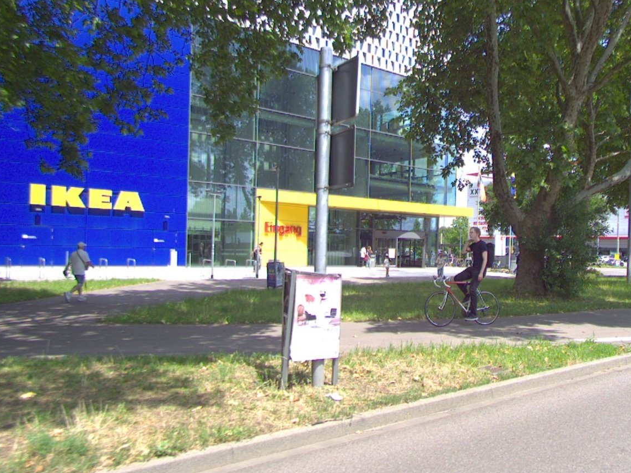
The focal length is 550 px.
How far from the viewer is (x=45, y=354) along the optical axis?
24.8ft

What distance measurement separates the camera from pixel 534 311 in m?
12.1

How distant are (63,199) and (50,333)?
22584 mm

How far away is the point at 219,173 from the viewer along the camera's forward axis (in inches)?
2157

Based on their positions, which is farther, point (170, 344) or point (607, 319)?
point (607, 319)

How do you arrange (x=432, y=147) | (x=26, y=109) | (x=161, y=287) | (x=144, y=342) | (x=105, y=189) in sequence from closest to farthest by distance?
(x=144, y=342)
(x=26, y=109)
(x=432, y=147)
(x=161, y=287)
(x=105, y=189)

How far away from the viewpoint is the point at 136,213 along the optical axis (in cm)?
3292

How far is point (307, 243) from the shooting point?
4045 centimetres

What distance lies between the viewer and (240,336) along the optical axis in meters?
9.53

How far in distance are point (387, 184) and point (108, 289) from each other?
1657 inches

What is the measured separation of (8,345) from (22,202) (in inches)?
926

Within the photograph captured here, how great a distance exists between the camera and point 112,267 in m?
31.9

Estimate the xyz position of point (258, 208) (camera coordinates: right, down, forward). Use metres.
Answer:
(-3.70, -1.75, 37.26)

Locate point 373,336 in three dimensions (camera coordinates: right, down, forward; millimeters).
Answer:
(1006, 1635, 9224)

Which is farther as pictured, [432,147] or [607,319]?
[432,147]

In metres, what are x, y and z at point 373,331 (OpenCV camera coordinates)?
(1.07, 1.66, 9.82)

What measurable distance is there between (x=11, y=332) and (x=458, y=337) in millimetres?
7941

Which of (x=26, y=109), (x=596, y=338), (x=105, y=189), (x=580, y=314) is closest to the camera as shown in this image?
(x=596, y=338)

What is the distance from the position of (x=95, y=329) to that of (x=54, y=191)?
22400 mm

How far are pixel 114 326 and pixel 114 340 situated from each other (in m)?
1.83

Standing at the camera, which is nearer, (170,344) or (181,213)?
(170,344)

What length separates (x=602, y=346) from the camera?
7.74 metres

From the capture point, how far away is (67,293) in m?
16.3
